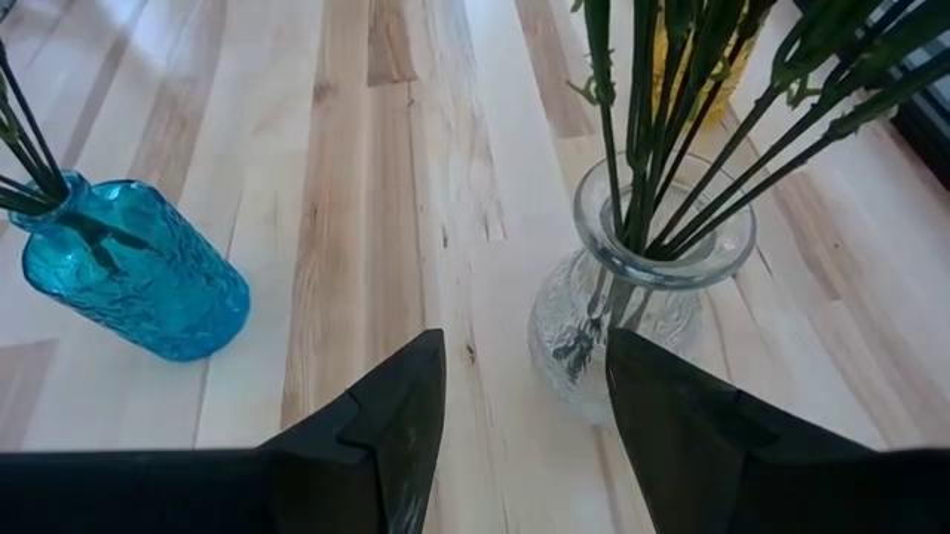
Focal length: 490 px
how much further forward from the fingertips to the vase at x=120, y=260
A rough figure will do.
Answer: 4 inches
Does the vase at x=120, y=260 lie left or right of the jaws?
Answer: left
